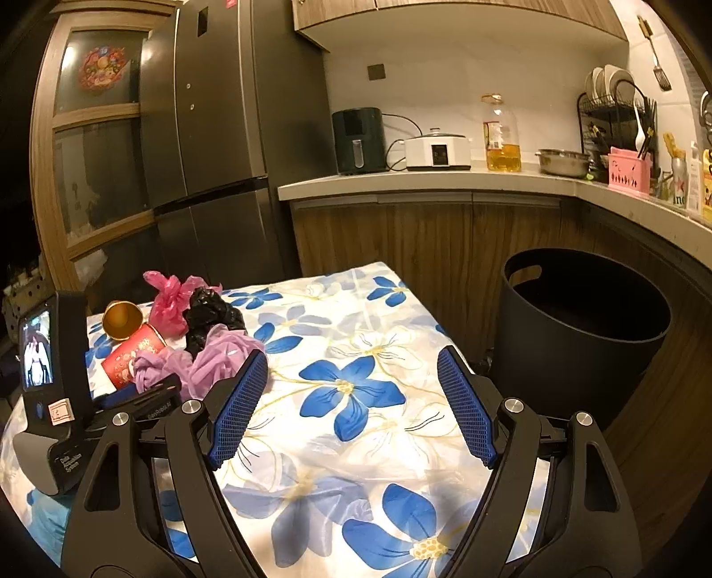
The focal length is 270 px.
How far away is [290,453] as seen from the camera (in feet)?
0.556

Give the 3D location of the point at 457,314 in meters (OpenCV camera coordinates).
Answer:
(0.360, 0.107, 0.880)

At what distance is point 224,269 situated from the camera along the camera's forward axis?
0.969 meters

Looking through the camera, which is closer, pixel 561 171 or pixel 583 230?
pixel 583 230

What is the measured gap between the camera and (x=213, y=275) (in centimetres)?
100.5

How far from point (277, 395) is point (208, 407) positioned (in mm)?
162

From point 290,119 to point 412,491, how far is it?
3.689 feet

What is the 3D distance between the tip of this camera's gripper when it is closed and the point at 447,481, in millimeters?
115

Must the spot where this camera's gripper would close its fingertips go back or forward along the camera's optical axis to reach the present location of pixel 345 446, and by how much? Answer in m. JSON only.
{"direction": "forward", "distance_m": 0.047}

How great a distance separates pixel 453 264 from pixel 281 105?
0.844 metres

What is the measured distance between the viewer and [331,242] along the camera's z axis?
925mm

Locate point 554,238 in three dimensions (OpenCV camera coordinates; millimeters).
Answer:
(622, -139, 659)

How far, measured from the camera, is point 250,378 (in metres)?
0.097

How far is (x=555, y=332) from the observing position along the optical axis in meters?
0.167

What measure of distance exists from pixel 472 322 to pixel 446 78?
1.119m

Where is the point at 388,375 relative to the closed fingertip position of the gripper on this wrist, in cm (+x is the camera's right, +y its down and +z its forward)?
(3.3, 5.2, 12.1)

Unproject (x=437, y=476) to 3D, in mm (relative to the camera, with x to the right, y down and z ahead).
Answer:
(57, 131, 142)

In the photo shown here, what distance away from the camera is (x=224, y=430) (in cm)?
7.0

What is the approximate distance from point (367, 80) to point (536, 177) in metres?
0.982

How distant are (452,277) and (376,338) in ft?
1.973

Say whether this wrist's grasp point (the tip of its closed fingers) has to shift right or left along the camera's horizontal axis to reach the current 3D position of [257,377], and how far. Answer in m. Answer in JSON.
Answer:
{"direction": "left", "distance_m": 0.041}

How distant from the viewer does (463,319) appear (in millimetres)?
881

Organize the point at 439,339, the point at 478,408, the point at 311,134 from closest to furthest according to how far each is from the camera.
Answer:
the point at 478,408 < the point at 439,339 < the point at 311,134

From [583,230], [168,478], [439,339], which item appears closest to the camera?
[168,478]

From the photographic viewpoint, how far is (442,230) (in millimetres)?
782

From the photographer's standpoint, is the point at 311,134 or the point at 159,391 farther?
the point at 311,134
